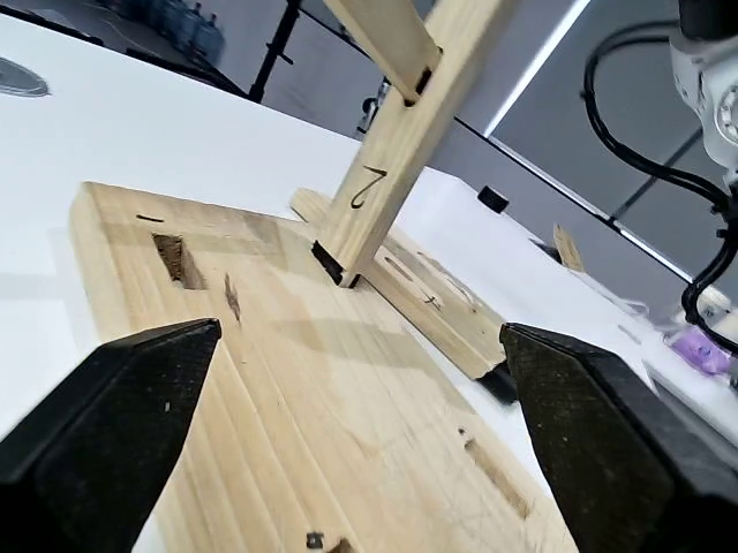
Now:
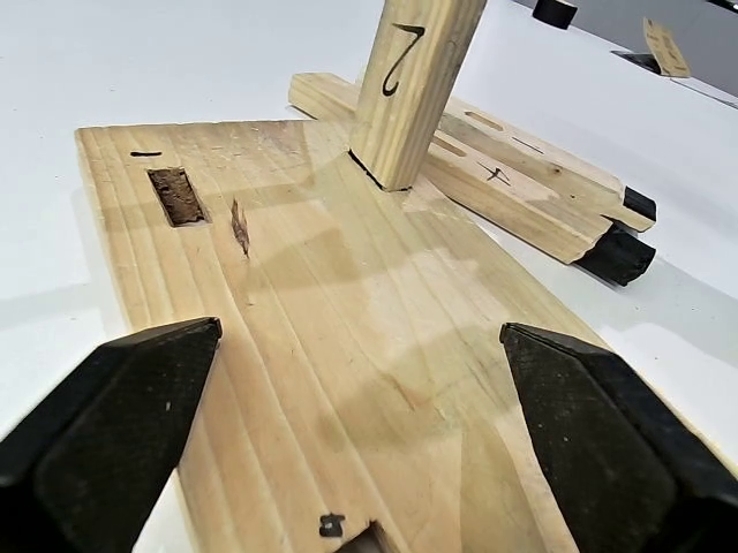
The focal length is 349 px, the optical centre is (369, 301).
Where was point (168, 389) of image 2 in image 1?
on the gripper
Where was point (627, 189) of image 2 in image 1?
hidden
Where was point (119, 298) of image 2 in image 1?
hidden
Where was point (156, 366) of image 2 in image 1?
on the gripper
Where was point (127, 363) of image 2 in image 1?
on the gripper
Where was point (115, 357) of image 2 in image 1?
on the gripper
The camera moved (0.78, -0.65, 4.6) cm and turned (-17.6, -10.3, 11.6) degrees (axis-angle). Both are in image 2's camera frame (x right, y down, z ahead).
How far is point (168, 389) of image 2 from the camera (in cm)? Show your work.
Same point in image 1: it moves with the camera, so can't triangulate
Depth: about 7.4 cm
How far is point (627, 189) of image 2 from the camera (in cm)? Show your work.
Same point in image 1: hidden, so can't triangulate
Depth: about 22.1 cm
